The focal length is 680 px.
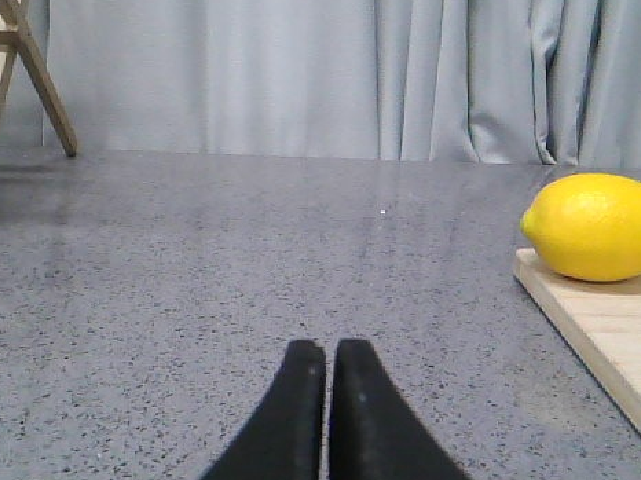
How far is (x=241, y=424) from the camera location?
300 millimetres

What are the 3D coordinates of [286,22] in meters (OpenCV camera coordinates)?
(-0.037, -0.238, 0.732)

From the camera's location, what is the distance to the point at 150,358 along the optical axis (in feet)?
1.142

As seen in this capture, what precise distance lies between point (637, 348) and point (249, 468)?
1.008ft

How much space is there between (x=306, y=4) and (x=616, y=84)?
358 mm

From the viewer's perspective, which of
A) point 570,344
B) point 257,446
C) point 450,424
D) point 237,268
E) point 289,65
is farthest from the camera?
point 289,65

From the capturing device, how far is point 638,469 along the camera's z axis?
0.280 metres

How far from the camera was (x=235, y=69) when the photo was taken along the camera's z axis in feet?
2.490

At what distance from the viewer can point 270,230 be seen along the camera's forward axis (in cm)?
53.6

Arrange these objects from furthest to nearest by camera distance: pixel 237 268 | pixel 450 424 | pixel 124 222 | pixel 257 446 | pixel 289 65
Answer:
1. pixel 289 65
2. pixel 124 222
3. pixel 237 268
4. pixel 450 424
5. pixel 257 446

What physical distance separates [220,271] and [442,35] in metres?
0.412

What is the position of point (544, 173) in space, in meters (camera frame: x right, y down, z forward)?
(0.245, -0.073, 0.739)

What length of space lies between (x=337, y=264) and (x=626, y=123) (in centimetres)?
48.8

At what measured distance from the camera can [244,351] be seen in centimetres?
35.7

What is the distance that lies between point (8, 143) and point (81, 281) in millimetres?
397

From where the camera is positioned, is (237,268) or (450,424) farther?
(237,268)

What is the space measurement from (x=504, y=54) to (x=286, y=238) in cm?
36.9

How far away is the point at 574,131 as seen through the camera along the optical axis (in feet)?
2.521

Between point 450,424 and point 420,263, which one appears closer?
point 450,424

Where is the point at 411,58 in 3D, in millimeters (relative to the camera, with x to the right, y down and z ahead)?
(101, -200, 735)

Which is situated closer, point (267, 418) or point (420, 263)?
point (267, 418)

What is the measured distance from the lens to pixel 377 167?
0.746m

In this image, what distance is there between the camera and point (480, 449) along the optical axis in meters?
0.289
